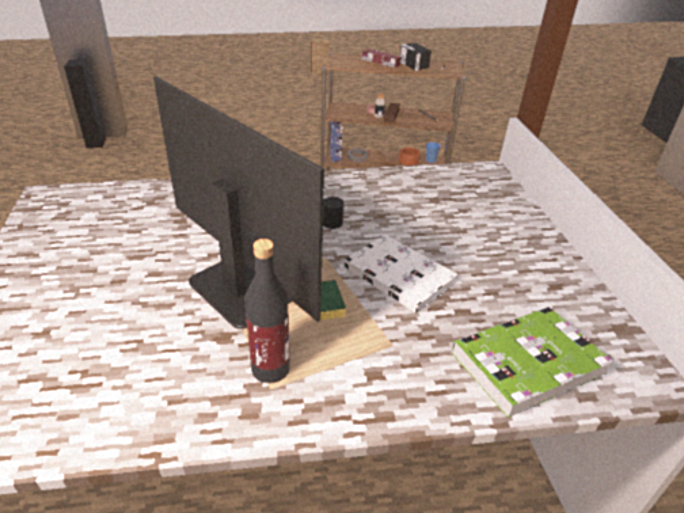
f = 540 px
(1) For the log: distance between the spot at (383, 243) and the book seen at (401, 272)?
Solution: 0.11 m
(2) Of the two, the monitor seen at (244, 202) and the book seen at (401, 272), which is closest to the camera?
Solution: the monitor
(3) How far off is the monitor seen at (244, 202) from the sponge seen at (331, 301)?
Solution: 0.29 m
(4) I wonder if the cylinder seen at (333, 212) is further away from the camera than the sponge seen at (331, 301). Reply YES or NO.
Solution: YES
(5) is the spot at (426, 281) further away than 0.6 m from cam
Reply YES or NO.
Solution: YES
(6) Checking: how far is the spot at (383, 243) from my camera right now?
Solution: 1.34 m
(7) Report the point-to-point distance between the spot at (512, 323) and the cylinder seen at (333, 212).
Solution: 0.52 m
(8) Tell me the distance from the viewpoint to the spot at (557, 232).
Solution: 1.45 m
